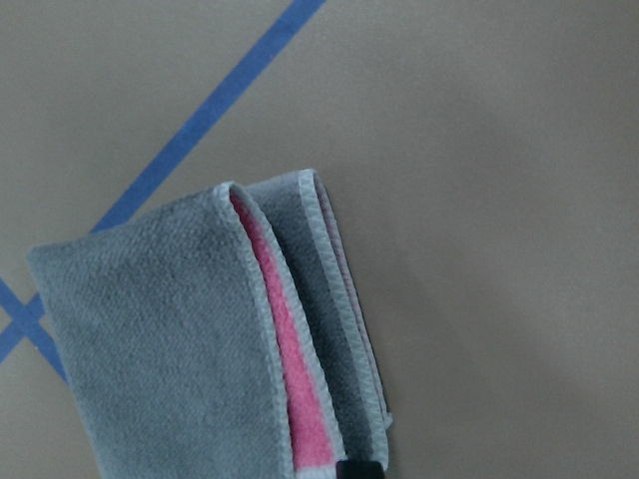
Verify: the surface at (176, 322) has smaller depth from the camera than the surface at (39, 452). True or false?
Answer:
true
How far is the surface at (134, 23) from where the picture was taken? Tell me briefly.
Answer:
20.1 cm, roughly.
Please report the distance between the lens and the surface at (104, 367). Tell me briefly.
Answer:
Estimated at 19.0 cm.
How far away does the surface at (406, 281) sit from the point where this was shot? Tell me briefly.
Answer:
Estimated at 18.7 cm.
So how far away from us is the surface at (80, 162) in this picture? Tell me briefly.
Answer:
The depth is 21.1 cm.
